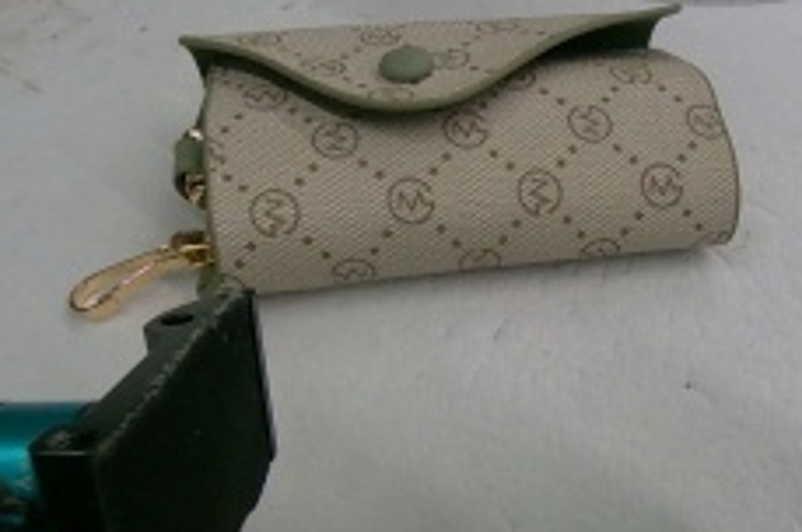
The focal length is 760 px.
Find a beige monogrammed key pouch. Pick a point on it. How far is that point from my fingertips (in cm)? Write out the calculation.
Where the fingertips would meet: pixel (556, 418), depth ~ 11.2 cm
Beige monogrammed key pouch: pixel (401, 152), depth ~ 13.9 cm
Forward = object depth - fingertip depth = 13.9 - 11.2 = 2.7 cm
Right of the fingertips ~ -2.6 cm
Down from the fingertips ~ -4.7 cm
Straight-line distance = sqrt(forward**2 + right**2 + down**2) = sqrt(2.7**2 + (-2.6)**2 + (-4.7)**2) = 6.0 cm
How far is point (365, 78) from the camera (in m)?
0.141
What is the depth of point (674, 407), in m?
0.140
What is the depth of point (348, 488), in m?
0.127
